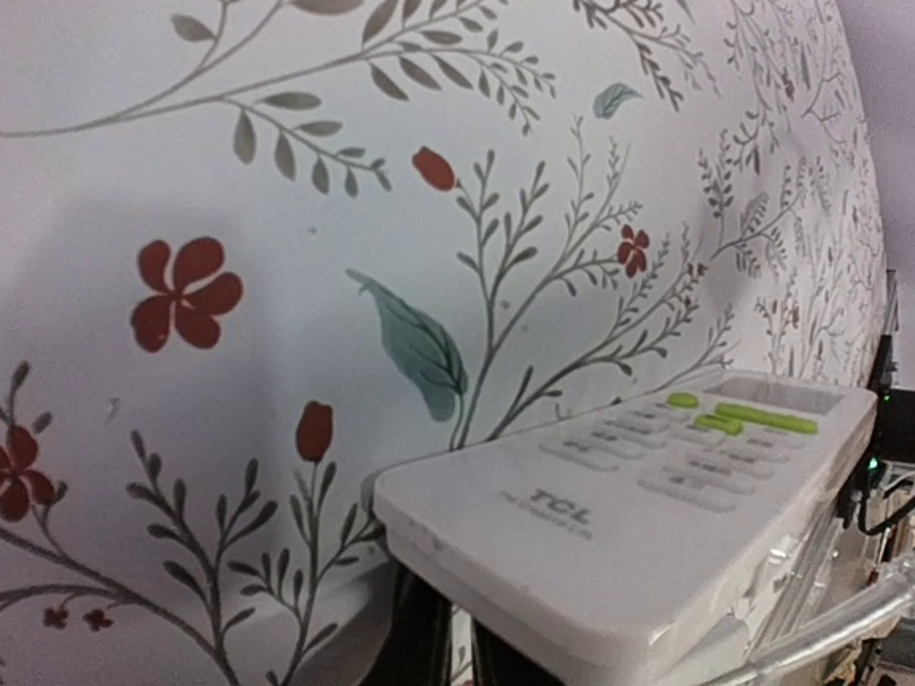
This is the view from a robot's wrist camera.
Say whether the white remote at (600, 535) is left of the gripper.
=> no
